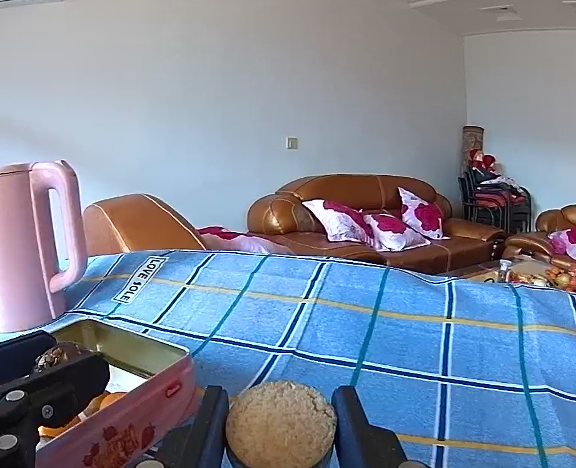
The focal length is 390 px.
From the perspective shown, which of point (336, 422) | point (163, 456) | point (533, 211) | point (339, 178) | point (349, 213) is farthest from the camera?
point (533, 211)

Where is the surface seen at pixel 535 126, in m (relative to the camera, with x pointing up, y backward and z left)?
(1.287, -3.470, -2.683)

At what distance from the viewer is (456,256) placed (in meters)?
2.69

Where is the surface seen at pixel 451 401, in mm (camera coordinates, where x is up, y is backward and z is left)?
(-130, -267, -134)

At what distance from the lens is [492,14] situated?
10.630 feet

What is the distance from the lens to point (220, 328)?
39.2cm

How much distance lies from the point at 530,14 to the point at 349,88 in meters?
2.28

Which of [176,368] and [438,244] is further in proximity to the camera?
[438,244]

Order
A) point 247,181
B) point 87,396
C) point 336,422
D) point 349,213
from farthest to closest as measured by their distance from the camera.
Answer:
point 247,181 > point 349,213 > point 87,396 > point 336,422

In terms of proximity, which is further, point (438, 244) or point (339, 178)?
point (339, 178)

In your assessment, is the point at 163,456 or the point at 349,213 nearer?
the point at 163,456

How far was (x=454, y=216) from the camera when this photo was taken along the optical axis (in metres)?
4.04

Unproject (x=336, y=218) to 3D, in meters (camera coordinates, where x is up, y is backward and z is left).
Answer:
(0.105, -2.453, -0.311)

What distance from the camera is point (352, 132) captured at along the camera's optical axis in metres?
3.25

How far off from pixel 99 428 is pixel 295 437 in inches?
6.16

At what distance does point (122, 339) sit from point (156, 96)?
2.35 metres

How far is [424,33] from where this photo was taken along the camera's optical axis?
3645 mm

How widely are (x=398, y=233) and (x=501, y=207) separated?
1.62 m

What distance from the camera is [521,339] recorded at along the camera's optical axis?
1.053 ft

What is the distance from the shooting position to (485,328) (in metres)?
0.34

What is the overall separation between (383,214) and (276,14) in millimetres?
1803

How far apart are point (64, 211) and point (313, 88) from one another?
2.86 metres

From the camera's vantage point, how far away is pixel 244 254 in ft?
1.68
